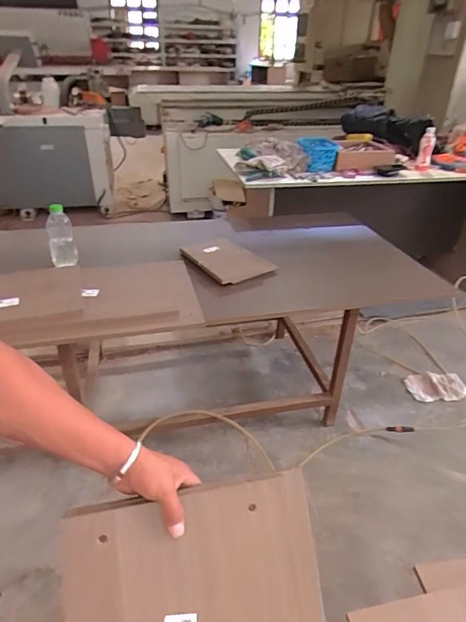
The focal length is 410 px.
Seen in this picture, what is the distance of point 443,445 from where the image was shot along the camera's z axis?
1561 mm

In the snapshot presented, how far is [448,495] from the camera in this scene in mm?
1401

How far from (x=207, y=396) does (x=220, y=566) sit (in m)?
1.34

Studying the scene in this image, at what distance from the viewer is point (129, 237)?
1604mm

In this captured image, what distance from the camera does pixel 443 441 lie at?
1575mm

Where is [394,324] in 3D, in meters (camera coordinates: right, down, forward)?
(0.877, 0.073, 2.226)

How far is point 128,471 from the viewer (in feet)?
1.72

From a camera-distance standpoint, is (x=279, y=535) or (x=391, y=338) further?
(x=391, y=338)

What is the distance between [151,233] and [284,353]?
0.87m

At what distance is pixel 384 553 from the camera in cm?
126.9

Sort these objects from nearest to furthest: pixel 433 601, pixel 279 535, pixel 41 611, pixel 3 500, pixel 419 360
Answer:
pixel 279 535
pixel 433 601
pixel 41 611
pixel 3 500
pixel 419 360

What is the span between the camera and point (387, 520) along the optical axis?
1357 millimetres

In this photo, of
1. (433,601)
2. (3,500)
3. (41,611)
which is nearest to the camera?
(433,601)

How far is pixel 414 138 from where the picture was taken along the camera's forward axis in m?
2.20

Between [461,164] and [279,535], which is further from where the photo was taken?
[461,164]

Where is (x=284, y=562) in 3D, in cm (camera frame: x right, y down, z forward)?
(7.2, 35.4, 57.7)

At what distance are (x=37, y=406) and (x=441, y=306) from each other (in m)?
2.31

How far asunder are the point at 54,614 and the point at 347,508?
93.2 cm

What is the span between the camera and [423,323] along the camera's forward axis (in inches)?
87.12

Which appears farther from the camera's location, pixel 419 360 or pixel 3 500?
pixel 419 360

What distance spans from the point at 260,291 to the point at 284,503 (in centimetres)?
80.9

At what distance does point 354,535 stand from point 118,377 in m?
1.17

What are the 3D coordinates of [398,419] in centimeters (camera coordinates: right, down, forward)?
(69.1, 45.3, 170.7)
